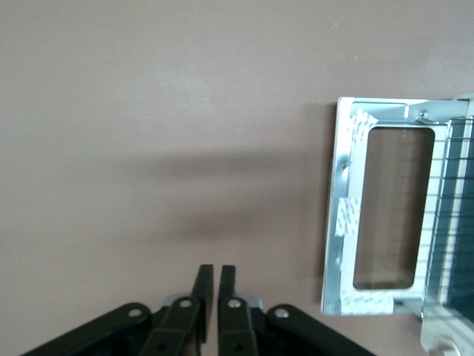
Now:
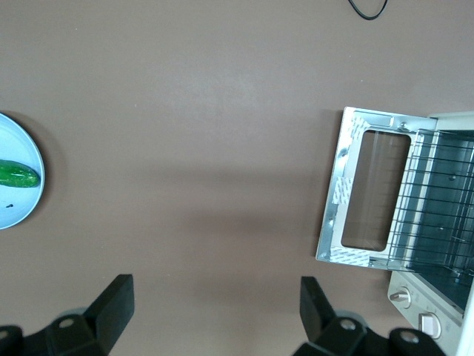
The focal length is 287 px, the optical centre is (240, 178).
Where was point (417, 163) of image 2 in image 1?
[446, 167]
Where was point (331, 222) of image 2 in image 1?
[337, 259]
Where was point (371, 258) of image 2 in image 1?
[396, 300]
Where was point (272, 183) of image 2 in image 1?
[249, 215]
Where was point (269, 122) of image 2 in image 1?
[234, 131]
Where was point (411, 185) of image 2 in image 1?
[440, 197]
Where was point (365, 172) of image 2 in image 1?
[373, 183]
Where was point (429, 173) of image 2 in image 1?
[463, 179]
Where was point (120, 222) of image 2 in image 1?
[38, 298]
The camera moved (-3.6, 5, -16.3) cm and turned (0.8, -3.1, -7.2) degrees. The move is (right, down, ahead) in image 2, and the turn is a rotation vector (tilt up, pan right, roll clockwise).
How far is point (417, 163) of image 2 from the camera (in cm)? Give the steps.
Match in image 1: (446, 167)
Lens distortion: small
Without the rotation = (446, 167) rotated by (-0.8, 3.1, 7.2) degrees = (470, 199)
Parallax in x = 470 - 417 = 53 px
Pixels from centre = 470 - 240 = 230 px
Depth = (focal length × move right - pixels from centre × move ahead) / parallax = (287 × (-3.6) - 230 × (-16.3)) / 53 = (-1033.2 - (-3749)) / 53 = 2715.8 / 53 = 51.2 cm
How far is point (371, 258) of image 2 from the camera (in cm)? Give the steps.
Match in image 1: (396, 300)
Lens distortion: small
Without the rotation = (396, 300) rotated by (-0.8, 3.1, 7.2) degrees = (400, 329)
Parallax in y = 329 - 258 = 71 px
Pixels from centre = 329 - 178 = 151 px
Depth = (focal length × move down - pixels from centre × move ahead) / parallax = (287 × 5 - 151 × (-16.3)) / 71 = (1435 - (-2461.3)) / 71 = 3896.3 / 71 = 54.9 cm
